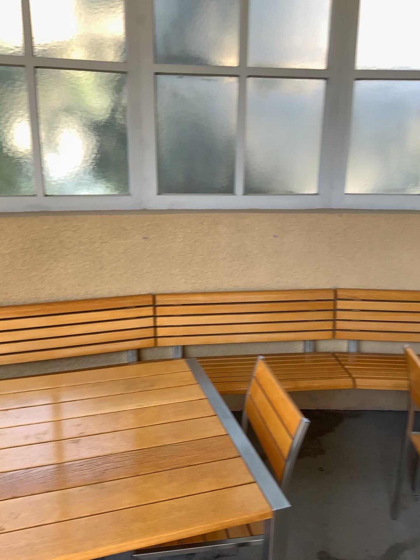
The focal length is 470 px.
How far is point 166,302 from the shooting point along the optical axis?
8.66 feet

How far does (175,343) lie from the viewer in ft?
8.82

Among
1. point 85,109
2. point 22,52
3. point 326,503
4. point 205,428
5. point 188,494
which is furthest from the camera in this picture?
point 85,109

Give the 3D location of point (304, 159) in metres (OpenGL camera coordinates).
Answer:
(0.57, 0.69, -2.80)

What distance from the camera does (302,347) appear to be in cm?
283

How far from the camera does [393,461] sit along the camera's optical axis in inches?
98.3

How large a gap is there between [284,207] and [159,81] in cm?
100

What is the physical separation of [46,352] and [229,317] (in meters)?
1.03

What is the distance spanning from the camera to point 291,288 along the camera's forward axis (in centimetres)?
282

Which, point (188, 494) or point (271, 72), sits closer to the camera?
point (188, 494)

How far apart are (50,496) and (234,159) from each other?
6.79 feet

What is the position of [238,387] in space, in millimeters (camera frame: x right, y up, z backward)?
(146, -566, -2328)

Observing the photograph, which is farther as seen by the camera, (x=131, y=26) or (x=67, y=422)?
(x=131, y=26)

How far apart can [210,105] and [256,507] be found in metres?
2.15

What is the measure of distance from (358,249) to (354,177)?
445 millimetres

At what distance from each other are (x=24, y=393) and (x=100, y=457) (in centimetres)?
49

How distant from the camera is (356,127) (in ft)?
9.07

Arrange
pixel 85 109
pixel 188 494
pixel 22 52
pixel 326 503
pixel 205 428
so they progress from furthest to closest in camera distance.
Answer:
1. pixel 85 109
2. pixel 22 52
3. pixel 326 503
4. pixel 205 428
5. pixel 188 494

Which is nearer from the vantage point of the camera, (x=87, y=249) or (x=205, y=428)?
(x=205, y=428)

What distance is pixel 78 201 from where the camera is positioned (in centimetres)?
254

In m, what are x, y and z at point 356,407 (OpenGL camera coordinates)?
(0.94, -0.84, -2.96)

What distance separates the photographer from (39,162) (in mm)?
2514

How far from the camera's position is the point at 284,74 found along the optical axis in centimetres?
264
